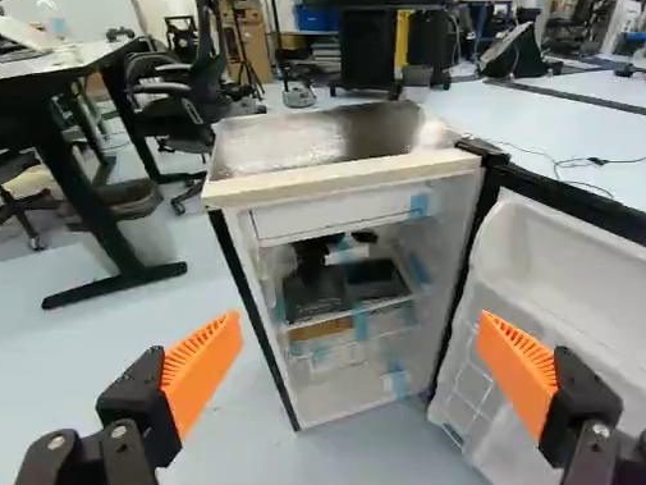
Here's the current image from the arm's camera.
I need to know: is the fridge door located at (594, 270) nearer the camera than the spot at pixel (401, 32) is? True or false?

true

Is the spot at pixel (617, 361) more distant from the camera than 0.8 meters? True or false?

false

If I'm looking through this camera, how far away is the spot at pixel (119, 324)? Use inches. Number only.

52.3

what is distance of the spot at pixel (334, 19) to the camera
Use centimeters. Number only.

404.0

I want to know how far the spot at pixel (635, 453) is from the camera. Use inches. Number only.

3.4

